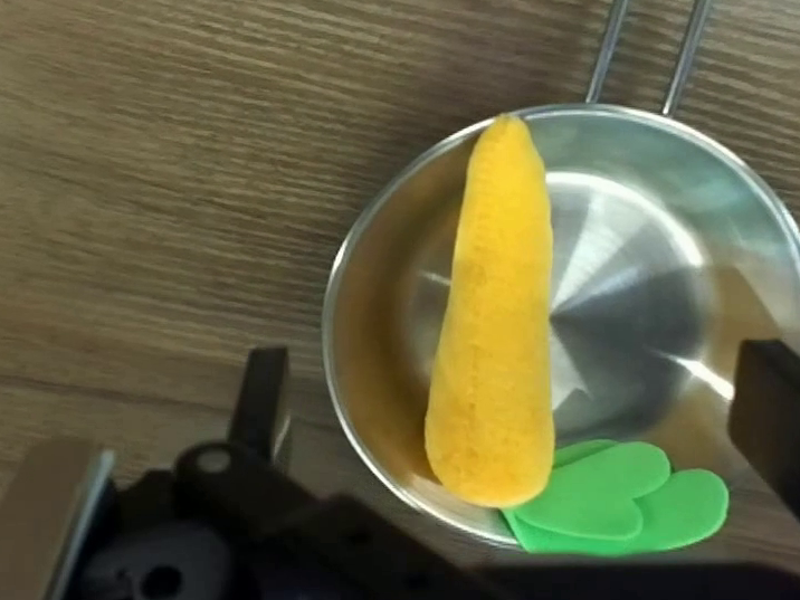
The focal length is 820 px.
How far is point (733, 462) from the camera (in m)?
0.24
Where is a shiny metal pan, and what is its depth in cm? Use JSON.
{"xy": [665, 188], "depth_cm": 23.8}
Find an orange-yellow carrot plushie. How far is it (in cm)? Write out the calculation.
Location: (492, 345)
Edge pixels: (489, 125), (489, 507)
Size in the image = 507 - 125 = 382 px
Physical size ~ 9.5 cm
Distance from the camera = focal length * physical size / size in the image = 820 * 9.5 / 382 = 20.4 cm
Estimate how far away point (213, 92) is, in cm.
25.1
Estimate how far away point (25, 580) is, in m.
0.09
